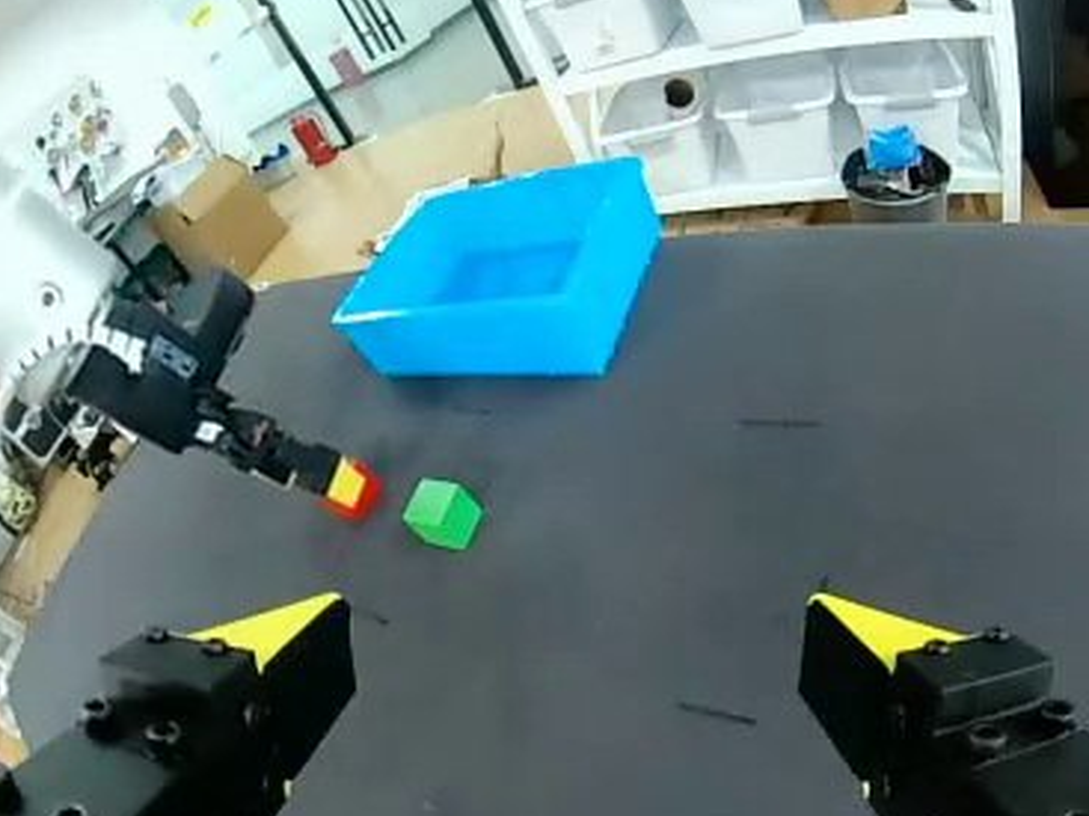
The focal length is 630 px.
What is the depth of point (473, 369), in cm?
46.0
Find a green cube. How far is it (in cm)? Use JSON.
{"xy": [446, 517], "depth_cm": 34.8}
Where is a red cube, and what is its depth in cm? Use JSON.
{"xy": [357, 485], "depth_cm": 39.1}
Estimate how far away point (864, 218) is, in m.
1.267
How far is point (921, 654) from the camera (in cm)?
7.3
